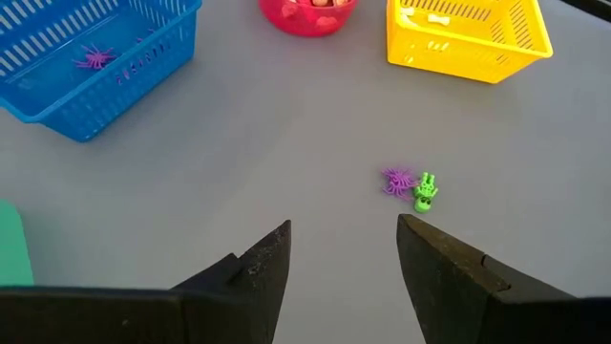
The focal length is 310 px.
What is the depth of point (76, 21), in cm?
26.8
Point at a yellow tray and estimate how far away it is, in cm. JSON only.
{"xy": [475, 39], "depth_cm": 27.6}
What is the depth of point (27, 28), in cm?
24.2
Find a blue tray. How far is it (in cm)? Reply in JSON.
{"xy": [67, 96], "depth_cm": 19.2}
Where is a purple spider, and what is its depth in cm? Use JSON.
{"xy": [402, 181], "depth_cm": 26.2}
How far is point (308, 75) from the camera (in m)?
0.30
